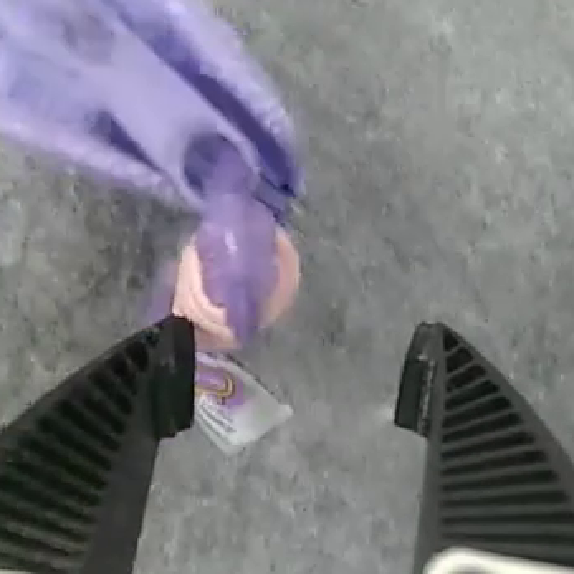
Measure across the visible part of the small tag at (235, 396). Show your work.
Actual size ≈ 2.5 cm
Edges: (205, 432), (253, 375)
Size in pixels = sqrt((253 - 205)^2 + (432 - 375)^2) = 75 px
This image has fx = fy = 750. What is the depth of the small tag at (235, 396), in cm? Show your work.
Depth = focal length * actual size / size in pixels = 750 * 2.5 / 75 = 25.0 cm
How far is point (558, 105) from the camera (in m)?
0.309
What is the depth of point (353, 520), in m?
0.256
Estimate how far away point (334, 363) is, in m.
0.270
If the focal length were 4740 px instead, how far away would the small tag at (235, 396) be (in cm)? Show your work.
Depth = focal length * actual size / size in pixels = 4740 * 2.5 / 75 = 158.0 cm
